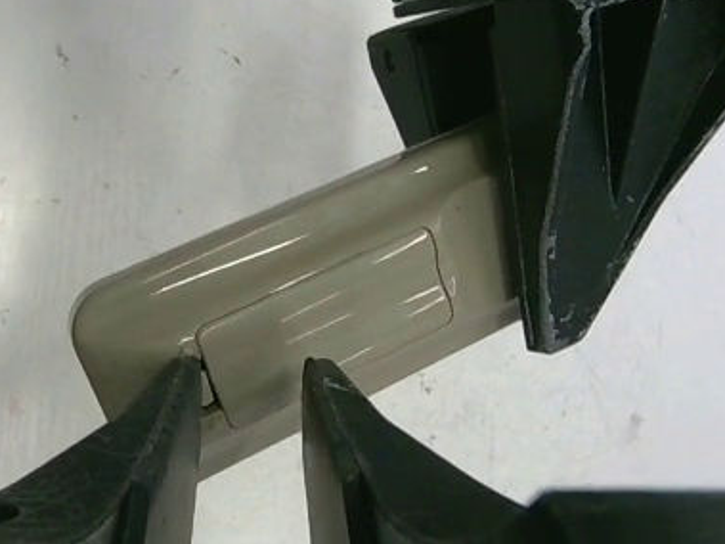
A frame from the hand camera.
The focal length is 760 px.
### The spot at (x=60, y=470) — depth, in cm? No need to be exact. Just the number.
8

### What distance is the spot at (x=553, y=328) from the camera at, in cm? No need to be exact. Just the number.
18

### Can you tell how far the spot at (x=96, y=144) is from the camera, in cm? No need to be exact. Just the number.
29

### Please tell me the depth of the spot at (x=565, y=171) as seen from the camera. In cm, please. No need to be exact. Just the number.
16

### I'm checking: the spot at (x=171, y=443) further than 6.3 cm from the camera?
Yes.

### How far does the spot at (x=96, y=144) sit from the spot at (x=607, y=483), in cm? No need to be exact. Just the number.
35

